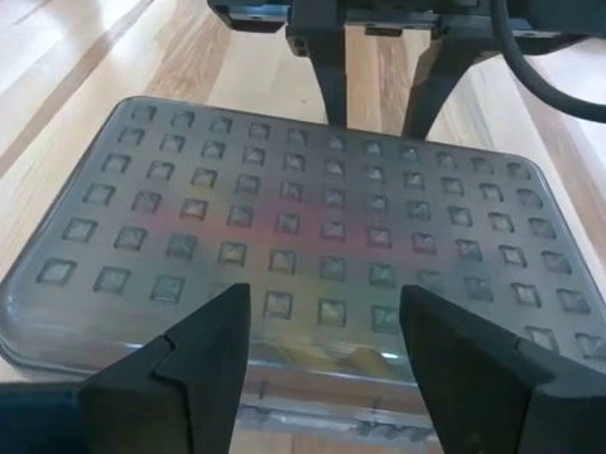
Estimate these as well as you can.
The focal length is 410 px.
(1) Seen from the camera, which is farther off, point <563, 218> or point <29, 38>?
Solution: point <29, 38>
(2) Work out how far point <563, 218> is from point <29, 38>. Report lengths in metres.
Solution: 0.390
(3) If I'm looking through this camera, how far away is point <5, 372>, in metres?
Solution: 0.158
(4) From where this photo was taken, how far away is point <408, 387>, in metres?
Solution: 0.121
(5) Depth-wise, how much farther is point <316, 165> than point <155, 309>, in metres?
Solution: 0.052
